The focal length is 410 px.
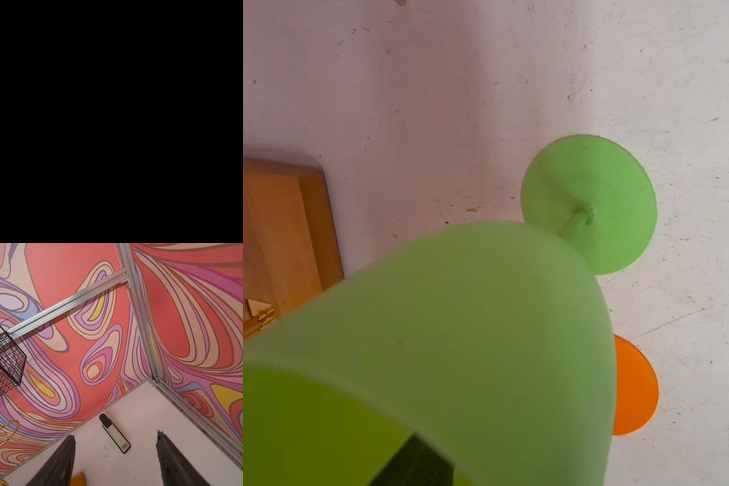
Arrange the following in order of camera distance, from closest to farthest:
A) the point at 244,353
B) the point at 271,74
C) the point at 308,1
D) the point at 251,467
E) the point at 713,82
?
the point at 244,353, the point at 251,467, the point at 713,82, the point at 308,1, the point at 271,74

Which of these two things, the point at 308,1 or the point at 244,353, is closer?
the point at 244,353

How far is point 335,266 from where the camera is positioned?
311 mm

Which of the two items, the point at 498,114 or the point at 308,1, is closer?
the point at 498,114

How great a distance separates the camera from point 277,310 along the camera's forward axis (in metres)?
0.337

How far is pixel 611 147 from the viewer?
0.634 feet

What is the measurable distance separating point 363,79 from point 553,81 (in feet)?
0.374

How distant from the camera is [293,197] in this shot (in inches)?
11.13

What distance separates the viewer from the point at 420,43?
223 mm

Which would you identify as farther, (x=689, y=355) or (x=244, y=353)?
(x=689, y=355)

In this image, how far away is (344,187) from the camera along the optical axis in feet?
0.950

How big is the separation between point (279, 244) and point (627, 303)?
0.743 ft

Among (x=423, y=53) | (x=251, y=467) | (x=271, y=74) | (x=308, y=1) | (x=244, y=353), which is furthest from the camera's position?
(x=271, y=74)

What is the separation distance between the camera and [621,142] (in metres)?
0.191

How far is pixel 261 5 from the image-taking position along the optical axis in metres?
0.262

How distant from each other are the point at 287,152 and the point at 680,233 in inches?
9.91

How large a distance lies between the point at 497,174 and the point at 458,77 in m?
0.052

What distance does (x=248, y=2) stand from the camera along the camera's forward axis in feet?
0.873

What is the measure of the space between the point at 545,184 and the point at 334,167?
0.143 m

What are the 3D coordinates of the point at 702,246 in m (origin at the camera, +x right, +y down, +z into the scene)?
(0.111, 0.002, 0.192)

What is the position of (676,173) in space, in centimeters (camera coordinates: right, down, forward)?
(9.3, -3.2, 18.4)

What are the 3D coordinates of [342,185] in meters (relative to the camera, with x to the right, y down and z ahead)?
(-0.087, -0.036, 0.290)

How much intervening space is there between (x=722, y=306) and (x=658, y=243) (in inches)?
1.88
